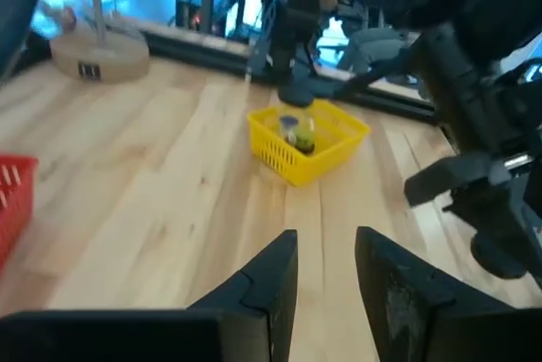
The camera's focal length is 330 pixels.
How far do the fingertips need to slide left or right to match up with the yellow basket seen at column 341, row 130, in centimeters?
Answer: That's 5.2cm right.
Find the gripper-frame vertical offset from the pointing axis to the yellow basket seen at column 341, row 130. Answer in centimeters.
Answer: Go 3.7cm down.
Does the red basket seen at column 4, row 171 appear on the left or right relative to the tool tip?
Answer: For the red basket seen at column 4, row 171, it's left.
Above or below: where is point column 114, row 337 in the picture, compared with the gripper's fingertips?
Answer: In the picture, point column 114, row 337 is below the gripper's fingertips.
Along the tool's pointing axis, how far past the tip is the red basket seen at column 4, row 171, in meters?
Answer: Around 0.163m to go.
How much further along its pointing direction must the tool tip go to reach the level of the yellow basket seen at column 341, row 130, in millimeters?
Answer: Looks like 400mm.
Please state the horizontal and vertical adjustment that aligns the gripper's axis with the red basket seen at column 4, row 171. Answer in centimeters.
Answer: Move 26.2cm left and 2.8cm down.
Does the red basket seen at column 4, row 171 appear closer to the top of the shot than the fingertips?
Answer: Yes.
